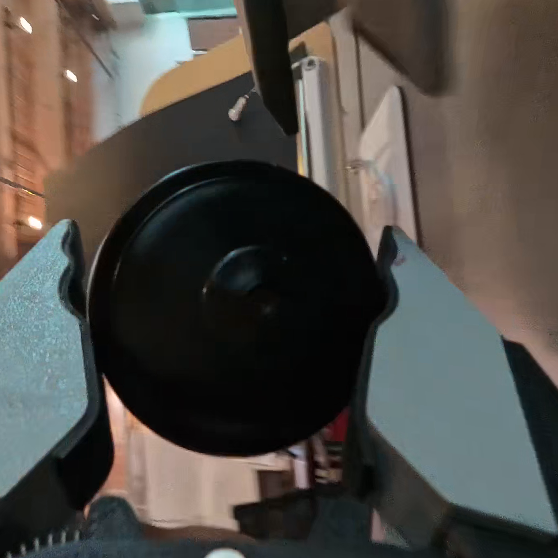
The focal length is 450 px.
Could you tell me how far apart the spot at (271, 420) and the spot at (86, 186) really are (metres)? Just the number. 0.546
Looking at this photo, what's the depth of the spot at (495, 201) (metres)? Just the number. 0.290
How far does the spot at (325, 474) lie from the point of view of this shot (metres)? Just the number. 1.691
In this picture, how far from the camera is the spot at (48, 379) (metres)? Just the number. 0.075
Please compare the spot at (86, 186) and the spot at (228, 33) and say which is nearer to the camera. spot at (86, 186)
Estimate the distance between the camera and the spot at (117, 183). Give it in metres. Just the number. 0.522
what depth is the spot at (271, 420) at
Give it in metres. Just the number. 0.101
